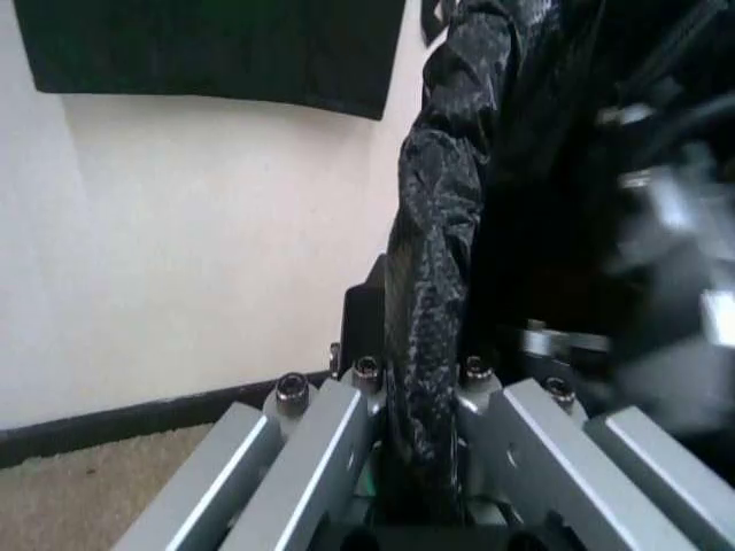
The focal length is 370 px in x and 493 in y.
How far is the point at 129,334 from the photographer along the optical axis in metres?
0.47

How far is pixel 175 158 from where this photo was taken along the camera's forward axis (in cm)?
38.8

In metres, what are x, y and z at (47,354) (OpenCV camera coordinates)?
(-0.382, 0.067, 0.446)

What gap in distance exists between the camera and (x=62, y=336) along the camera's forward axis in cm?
44.3

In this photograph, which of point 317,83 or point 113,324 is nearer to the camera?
point 317,83

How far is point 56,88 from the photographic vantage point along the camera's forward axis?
29.5 centimetres

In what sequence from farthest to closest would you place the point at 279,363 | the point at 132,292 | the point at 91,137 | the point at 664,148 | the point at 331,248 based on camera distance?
the point at 279,363
the point at 331,248
the point at 132,292
the point at 91,137
the point at 664,148

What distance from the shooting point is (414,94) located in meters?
0.45

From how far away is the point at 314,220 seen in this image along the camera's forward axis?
1.608 ft

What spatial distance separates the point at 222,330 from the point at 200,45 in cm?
29.6

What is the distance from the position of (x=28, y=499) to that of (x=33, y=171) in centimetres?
34.8

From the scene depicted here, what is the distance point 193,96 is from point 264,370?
33.8 centimetres

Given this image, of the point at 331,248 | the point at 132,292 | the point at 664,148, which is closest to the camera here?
the point at 664,148

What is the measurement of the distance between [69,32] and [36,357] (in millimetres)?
315

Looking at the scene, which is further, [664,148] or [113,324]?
[113,324]

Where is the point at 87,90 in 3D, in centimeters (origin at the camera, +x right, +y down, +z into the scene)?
(-23.0, -11.8, 30.6)

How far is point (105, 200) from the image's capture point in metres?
0.38

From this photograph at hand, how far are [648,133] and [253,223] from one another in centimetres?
40.7

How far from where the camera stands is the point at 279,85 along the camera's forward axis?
1.212 ft

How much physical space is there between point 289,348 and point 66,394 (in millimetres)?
296

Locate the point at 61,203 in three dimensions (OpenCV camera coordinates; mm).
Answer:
(-303, -57, 369)

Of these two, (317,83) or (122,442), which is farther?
(122,442)

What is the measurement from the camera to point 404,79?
1.436 feet
